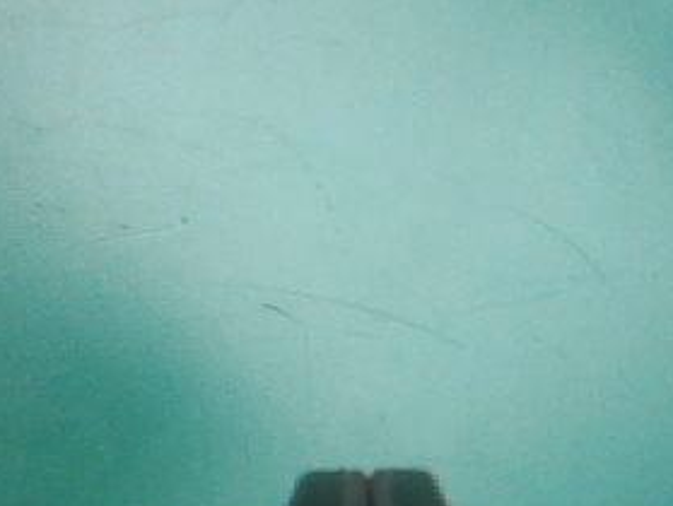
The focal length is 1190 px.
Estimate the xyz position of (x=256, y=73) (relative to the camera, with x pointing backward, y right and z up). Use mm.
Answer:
(-285, -19, 43)

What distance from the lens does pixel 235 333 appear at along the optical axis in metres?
0.28

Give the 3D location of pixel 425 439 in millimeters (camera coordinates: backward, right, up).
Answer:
(-294, 22, -46)

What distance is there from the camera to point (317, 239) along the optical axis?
288 mm

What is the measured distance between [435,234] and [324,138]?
0.119ft

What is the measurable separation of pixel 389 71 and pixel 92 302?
0.09m

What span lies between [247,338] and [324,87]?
0.06 meters

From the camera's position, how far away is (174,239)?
281mm

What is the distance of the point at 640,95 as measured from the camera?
0.30 m

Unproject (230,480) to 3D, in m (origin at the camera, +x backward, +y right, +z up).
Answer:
(-0.283, -0.025, -0.054)

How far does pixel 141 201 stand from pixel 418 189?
0.07m

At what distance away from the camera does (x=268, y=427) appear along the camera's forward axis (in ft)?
0.94

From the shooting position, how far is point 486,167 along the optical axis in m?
0.30

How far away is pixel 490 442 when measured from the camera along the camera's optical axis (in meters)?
0.29

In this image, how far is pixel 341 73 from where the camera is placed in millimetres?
289

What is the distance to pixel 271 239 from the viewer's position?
0.29 meters

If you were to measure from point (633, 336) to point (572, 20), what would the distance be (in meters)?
0.08

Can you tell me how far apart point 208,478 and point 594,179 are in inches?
4.77
